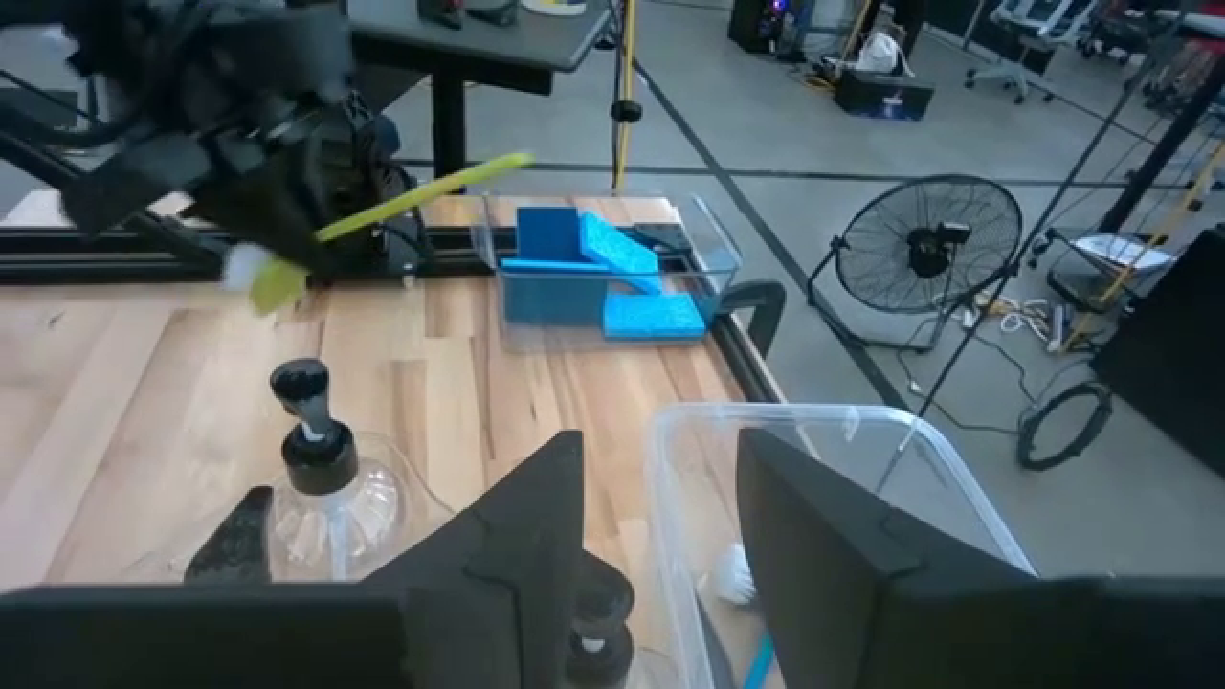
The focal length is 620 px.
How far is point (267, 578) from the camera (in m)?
0.192
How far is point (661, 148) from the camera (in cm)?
313.6
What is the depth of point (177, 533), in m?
0.418
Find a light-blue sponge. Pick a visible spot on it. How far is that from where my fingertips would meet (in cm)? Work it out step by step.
Where the fingertips would meet: pixel (667, 454), depth ≈ 10.9 cm
Light-blue sponge: pixel (605, 245), depth ≈ 64.7 cm
Forward = object depth - fingertip depth = 64.7 - 10.9 = 53.8 cm
Right of the fingertips ≈ -1.2 cm
Down from the fingertips ≈ -12.6 cm
Total distance = sqrt(forward^2 + right^2 + down^2) = sqrt(53.8^2 + (-1.2)^2 + (-12.6)^2) = 55.3 cm
